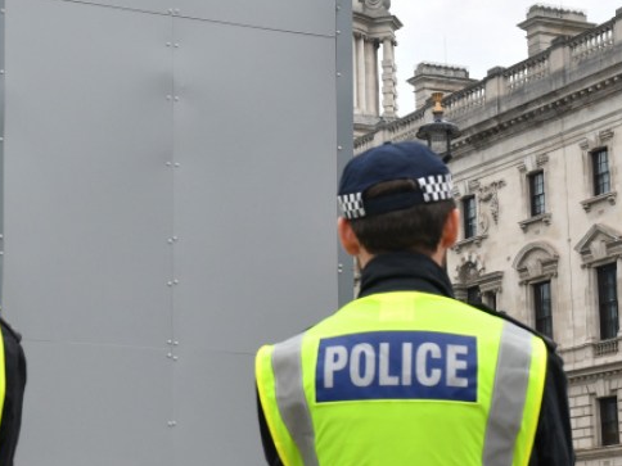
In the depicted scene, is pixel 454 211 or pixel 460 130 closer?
pixel 454 211

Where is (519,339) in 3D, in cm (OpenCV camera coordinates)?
(42, 22, 365)

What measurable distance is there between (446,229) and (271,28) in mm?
4472

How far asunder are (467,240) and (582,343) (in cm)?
693

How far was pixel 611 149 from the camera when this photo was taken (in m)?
51.7

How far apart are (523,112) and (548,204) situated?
2.99 m

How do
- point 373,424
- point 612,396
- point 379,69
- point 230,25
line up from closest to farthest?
1. point 373,424
2. point 230,25
3. point 612,396
4. point 379,69

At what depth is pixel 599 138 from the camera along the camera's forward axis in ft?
171

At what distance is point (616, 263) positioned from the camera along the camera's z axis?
51.6 m

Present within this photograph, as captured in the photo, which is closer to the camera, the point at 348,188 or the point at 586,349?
the point at 348,188

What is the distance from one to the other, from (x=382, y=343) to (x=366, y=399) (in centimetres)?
12

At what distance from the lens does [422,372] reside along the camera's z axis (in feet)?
11.7

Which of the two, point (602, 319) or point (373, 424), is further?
point (602, 319)

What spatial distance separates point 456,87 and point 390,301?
6032 centimetres

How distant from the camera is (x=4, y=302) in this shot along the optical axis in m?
7.33

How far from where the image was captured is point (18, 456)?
23.9 ft

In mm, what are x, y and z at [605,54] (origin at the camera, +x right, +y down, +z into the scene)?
(8459, -5172, 51469)

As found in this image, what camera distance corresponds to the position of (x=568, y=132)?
175 feet

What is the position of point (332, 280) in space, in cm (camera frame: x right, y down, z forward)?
(9, 22, 809)

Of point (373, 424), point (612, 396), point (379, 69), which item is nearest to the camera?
point (373, 424)

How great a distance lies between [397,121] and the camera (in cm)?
6162

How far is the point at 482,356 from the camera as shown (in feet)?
11.8

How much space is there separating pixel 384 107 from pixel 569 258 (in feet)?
51.1
